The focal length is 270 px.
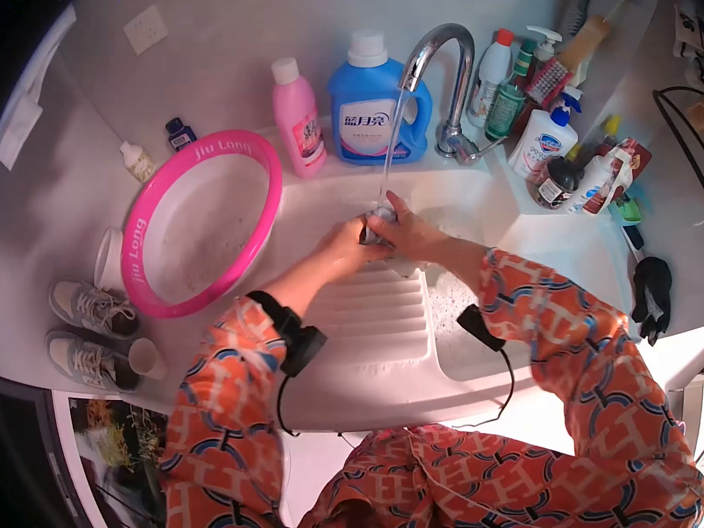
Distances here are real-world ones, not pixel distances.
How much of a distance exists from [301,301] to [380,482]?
0.222m

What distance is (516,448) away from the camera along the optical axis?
7.38 inches

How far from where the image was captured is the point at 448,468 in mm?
228

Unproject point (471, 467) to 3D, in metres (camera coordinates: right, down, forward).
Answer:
(0.122, 0.222, 0.209)

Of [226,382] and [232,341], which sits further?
[232,341]

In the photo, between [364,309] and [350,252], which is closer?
[350,252]

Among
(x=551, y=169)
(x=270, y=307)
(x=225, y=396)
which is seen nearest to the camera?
(x=225, y=396)

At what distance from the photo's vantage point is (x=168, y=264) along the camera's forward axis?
1.511 feet

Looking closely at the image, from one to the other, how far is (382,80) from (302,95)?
128mm

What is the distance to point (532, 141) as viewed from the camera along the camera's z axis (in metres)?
0.347

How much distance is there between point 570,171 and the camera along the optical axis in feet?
1.042

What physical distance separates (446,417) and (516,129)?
552 mm

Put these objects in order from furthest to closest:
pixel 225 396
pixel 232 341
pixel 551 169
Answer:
pixel 551 169 → pixel 232 341 → pixel 225 396

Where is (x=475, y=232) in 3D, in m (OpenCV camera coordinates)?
(0.274, -0.073, 0.559)

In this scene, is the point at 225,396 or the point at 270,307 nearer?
the point at 225,396

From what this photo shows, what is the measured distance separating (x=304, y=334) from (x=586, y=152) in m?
0.571

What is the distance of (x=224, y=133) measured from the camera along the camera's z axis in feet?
1.489

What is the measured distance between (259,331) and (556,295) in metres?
0.294

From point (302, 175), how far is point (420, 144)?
0.237 m

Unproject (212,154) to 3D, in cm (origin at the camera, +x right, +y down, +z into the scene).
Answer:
(-29.0, -22.2, 46.5)

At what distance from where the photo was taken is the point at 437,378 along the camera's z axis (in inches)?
14.34

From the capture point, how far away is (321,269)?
1.087 feet

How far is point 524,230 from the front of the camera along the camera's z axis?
1.531 feet
